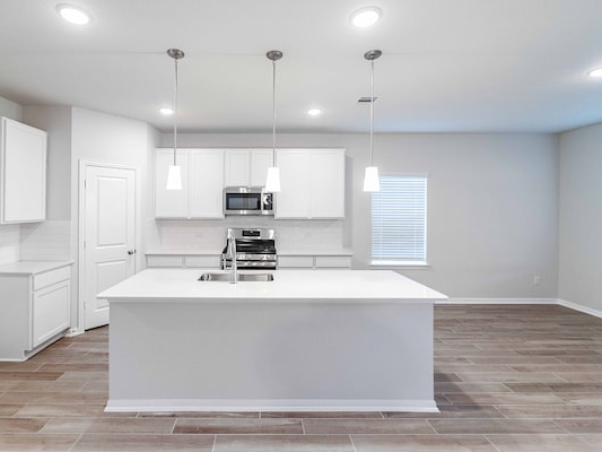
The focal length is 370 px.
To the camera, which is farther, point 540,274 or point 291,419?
point 540,274

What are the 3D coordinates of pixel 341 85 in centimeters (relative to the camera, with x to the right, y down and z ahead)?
(38, -134, 354)

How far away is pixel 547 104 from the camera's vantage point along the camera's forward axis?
4.25 metres

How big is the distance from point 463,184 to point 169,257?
4425 millimetres

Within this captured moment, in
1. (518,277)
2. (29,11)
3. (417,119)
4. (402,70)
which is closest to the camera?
(29,11)

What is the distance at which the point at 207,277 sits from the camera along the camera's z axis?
10.4 ft

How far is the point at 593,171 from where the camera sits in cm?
527

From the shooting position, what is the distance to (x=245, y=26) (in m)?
2.41

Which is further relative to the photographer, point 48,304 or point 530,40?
point 48,304

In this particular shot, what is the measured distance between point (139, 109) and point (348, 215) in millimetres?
3175

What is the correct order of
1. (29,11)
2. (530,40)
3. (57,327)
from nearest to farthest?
(29,11)
(530,40)
(57,327)

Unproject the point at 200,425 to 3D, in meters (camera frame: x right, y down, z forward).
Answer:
(-0.67, 1.33, 2.43)

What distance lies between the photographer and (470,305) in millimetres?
5682

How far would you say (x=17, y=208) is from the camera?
3.57 m

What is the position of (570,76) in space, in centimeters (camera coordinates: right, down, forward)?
(239, -133, 341)

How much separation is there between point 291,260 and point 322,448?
2.92 metres

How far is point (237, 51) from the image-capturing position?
278cm

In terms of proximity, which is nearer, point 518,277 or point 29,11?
point 29,11

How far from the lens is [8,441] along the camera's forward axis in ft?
7.16

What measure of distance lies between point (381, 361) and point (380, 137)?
379 centimetres

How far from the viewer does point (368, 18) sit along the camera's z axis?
7.63 feet

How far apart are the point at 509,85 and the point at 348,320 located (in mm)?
2743

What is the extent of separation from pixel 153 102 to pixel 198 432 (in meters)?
3.29
